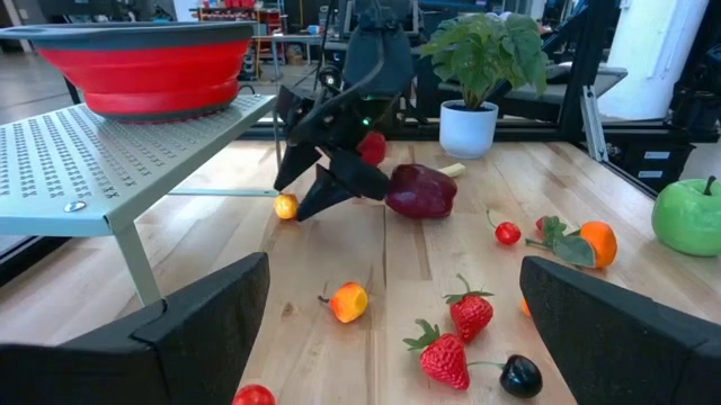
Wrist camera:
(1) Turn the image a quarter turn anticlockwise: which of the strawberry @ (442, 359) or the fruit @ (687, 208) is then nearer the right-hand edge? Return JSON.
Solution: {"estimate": "the strawberry"}
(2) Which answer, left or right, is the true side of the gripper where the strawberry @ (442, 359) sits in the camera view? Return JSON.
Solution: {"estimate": "right"}
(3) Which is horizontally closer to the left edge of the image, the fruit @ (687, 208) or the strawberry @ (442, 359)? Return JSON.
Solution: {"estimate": "the strawberry"}
